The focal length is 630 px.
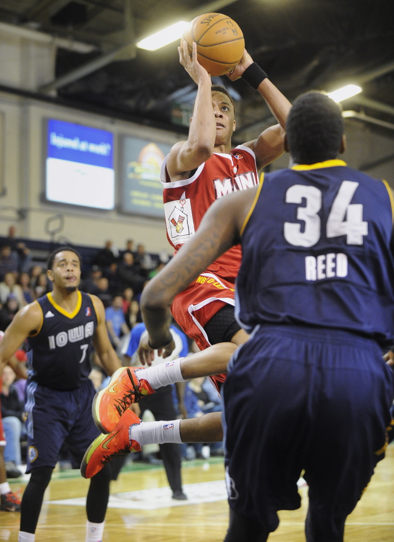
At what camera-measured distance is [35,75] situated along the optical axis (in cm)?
1639

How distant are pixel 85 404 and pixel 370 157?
1906 cm

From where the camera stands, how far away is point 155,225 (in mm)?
18781

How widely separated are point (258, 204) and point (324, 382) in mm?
604

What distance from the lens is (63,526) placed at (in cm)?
514

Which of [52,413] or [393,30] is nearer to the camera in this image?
[52,413]

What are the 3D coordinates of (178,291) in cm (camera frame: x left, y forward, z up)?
(6, 211, -7)

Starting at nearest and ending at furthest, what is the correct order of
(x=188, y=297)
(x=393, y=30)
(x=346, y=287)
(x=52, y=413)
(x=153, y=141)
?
(x=346, y=287) → (x=188, y=297) → (x=52, y=413) → (x=393, y=30) → (x=153, y=141)

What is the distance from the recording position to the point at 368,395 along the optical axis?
1968 millimetres

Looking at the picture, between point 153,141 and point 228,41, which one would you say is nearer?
point 228,41

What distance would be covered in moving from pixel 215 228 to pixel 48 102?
15408 millimetres

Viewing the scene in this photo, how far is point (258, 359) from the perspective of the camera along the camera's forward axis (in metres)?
2.00

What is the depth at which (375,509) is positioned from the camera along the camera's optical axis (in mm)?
5551

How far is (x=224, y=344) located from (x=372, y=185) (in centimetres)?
129

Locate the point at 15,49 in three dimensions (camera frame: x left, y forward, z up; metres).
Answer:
(4.64, 16.09, 5.66)

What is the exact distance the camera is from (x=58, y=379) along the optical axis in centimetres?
459

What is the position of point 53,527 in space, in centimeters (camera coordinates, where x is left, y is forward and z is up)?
(115, 505, -206)

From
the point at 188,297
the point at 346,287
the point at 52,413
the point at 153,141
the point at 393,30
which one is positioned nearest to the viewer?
the point at 346,287

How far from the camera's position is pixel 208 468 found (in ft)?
29.1

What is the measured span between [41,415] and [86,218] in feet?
42.6

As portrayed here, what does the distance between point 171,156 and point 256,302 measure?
4.56 ft

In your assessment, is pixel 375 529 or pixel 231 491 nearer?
pixel 231 491

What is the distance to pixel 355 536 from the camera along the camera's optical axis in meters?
4.32
